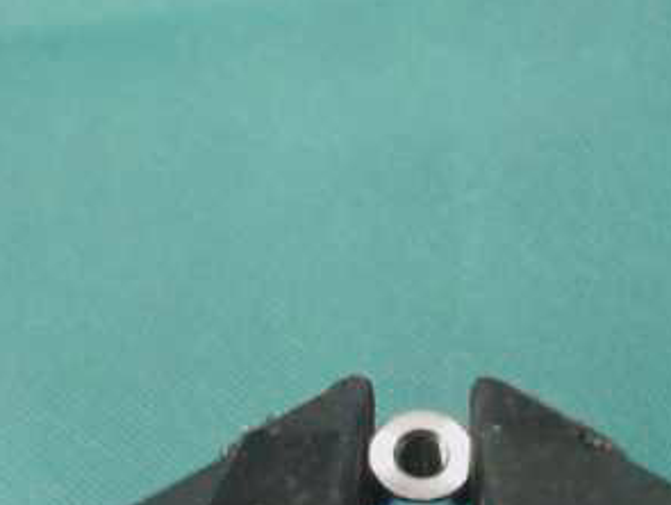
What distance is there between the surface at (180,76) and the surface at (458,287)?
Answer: 3.1 inches.
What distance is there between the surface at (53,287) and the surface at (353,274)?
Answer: 2.3 inches.
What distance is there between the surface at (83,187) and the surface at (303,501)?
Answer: 7.7 inches.
